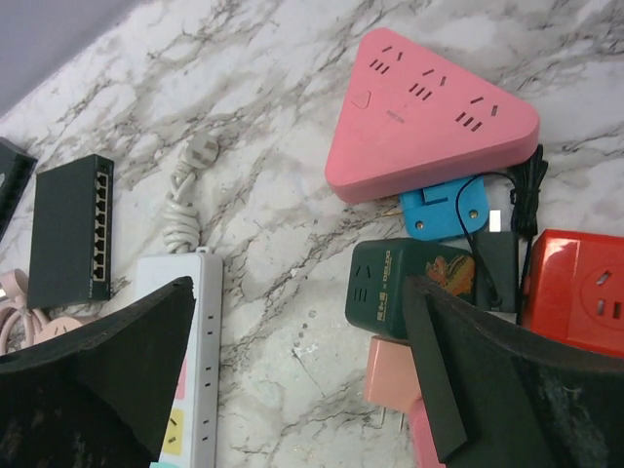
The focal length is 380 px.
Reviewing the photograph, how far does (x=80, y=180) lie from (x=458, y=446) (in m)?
0.444

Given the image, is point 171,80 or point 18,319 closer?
point 171,80

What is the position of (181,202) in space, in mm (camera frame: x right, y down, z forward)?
(-125, -32, 359)

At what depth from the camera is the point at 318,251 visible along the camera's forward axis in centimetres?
31.2

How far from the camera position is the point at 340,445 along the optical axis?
278 mm

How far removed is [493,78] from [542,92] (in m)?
0.035

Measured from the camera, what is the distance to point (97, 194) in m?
0.403

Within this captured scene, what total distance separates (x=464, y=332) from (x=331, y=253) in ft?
0.714

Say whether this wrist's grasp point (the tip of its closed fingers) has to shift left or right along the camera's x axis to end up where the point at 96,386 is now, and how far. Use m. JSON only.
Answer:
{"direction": "left", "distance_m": 0.042}

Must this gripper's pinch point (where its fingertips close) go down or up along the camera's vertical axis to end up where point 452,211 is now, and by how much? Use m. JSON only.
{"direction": "up", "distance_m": 0.037}

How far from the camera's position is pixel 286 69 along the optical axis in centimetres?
35.6

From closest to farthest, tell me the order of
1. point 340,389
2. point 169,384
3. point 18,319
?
point 169,384 < point 340,389 < point 18,319

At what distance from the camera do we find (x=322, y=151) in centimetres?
32.5

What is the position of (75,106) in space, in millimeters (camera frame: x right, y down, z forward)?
(-305, -166, 481)

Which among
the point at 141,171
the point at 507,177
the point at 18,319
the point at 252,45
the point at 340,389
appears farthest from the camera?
the point at 18,319

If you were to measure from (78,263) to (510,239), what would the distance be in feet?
1.301

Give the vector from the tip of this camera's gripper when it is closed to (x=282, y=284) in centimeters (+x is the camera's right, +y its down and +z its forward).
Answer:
(-2.1, 2.0, 17.0)

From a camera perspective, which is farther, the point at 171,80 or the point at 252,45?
the point at 171,80

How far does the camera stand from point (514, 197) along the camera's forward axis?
254 millimetres

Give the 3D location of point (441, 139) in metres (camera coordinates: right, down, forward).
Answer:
(0.078, -0.060, 0.235)

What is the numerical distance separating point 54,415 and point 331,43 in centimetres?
34.6

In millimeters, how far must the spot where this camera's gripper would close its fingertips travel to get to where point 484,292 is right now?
133

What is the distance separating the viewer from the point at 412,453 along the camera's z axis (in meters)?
0.258

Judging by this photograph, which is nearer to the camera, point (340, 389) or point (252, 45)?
point (340, 389)

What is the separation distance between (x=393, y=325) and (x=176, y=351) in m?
0.118

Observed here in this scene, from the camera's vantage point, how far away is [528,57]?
270mm

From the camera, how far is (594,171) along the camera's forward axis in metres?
0.243
